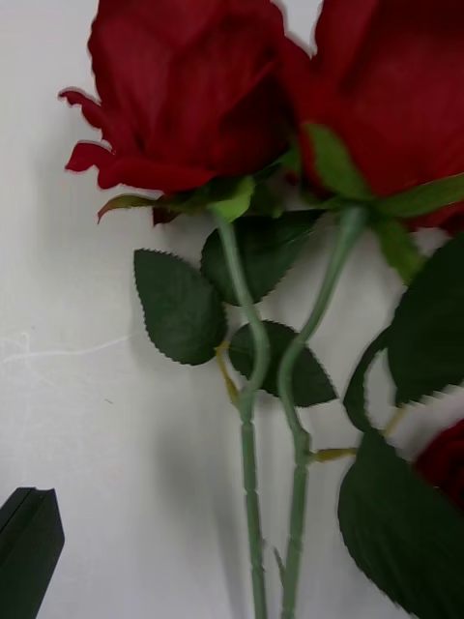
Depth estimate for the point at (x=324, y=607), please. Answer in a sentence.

Along the camera's viewing axis, the point at (x=324, y=607) is 0.184 m out.

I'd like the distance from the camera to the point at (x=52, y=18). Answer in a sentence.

Along the camera's viewing axis, the point at (x=52, y=18) is 0.169 m out.

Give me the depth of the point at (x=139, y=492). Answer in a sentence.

From the viewpoint of this photo, the point at (x=139, y=492) is 0.174 m away.

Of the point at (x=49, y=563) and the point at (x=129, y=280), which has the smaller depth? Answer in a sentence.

Comparing how far the point at (x=49, y=563) and the point at (x=129, y=280) are from the camera, the nearer is the point at (x=49, y=563).

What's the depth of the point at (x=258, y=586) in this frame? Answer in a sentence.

The distance from the camera to the point at (x=258, y=586) is 0.179 m.

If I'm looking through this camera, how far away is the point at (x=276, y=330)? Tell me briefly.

The point at (x=276, y=330) is at a depth of 0.173 m.

